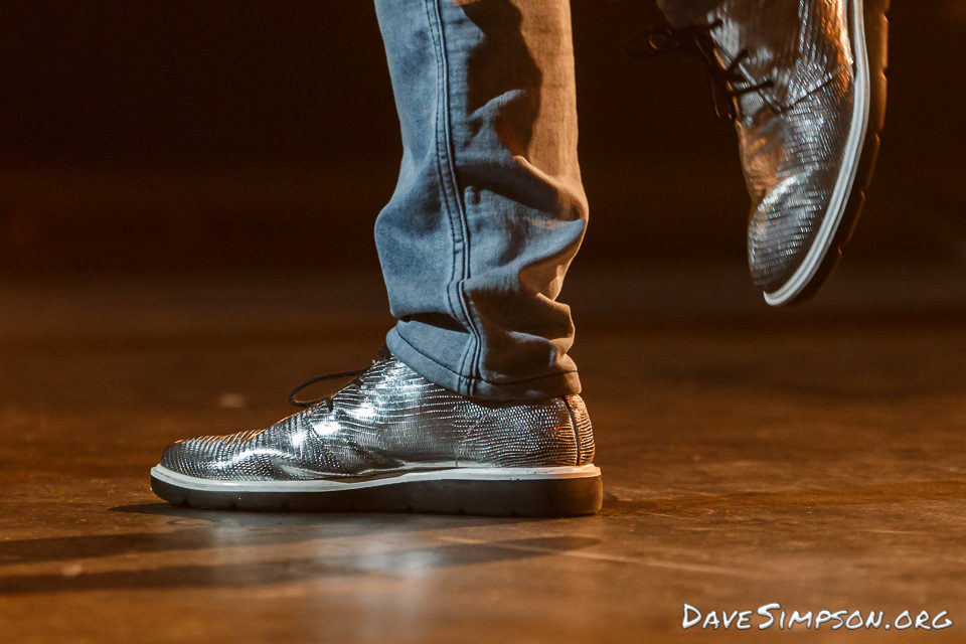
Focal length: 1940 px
how long the dark rubber outsole at (409, 496) in real life
1) 0.3 meters
2) 0.1 meters
-> 1
How much is the width of the silver metallic shoe at (395, 455)? No need to be exact.
-> 0.1 meters
how long is the white midsole at (383, 477)
1) 0.1 meters
2) 0.5 meters
3) 0.3 meters
4) 0.2 meters
-> 3
